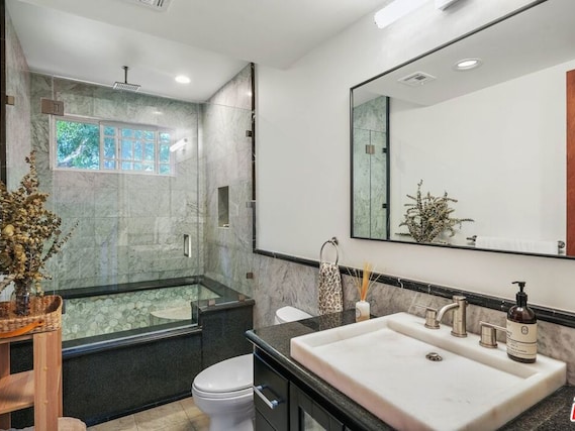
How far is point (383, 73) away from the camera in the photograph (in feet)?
5.33

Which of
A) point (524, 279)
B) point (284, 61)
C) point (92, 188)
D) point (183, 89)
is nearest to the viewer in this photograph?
point (524, 279)

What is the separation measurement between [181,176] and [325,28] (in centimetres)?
196

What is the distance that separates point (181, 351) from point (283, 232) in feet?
3.88

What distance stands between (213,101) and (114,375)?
112 inches

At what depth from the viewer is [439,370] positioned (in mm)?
1027

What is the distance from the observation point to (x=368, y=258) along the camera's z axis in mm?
1747

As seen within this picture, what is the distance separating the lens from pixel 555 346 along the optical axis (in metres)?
1.02

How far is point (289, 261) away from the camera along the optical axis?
2370 millimetres

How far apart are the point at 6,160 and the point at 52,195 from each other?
58 centimetres

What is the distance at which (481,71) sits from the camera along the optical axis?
1260 mm

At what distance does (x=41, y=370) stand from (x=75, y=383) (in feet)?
2.76

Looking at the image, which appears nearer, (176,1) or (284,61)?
(176,1)

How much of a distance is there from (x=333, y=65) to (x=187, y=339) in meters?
2.20

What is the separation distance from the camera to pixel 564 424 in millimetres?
792

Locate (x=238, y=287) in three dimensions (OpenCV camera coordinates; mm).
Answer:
(-435, 648, 2956)

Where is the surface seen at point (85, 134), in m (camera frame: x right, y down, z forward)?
(-1.69, -0.68, 2.78)

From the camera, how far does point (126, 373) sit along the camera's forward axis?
2.29 metres

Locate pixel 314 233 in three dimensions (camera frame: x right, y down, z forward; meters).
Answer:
(0.18, 0.12, 2.17)

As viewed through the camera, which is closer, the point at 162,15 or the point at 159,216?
the point at 162,15

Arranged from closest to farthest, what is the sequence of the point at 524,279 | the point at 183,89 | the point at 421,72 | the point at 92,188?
the point at 524,279
the point at 421,72
the point at 92,188
the point at 183,89

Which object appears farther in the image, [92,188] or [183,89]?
[183,89]

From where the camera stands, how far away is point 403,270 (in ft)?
5.09
